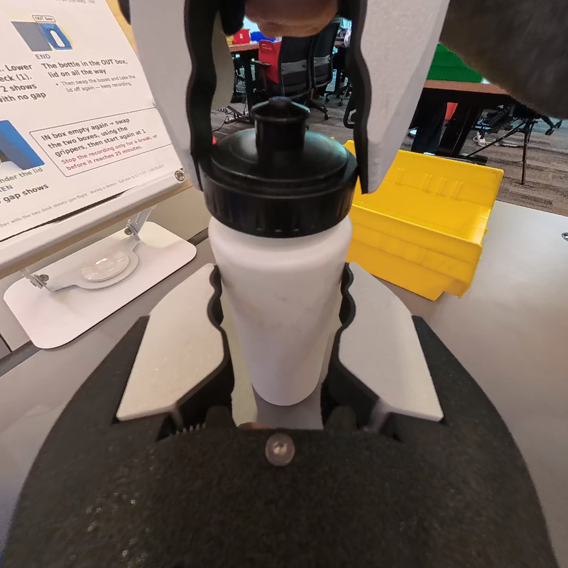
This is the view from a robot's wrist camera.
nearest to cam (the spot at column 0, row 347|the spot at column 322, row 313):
spot at column 322, row 313
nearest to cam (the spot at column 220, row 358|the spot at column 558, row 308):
spot at column 220, row 358
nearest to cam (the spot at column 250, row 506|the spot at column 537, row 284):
spot at column 250, row 506
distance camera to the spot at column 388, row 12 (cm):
7
